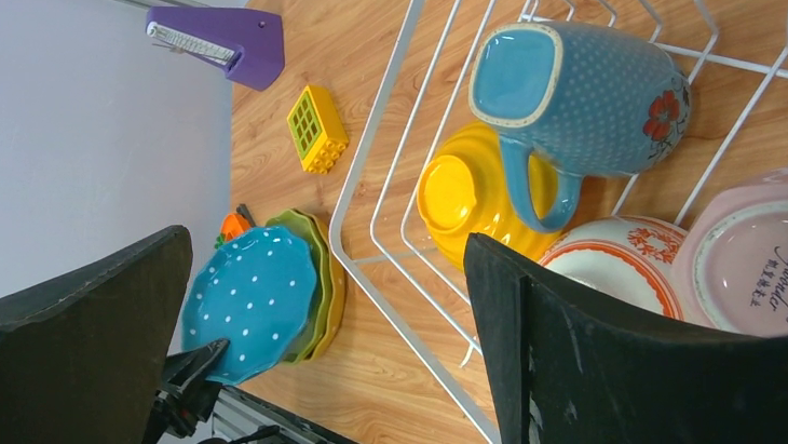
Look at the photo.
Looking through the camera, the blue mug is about 207 mm away.
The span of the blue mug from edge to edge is 94 mm.
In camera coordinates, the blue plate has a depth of 567 mm.
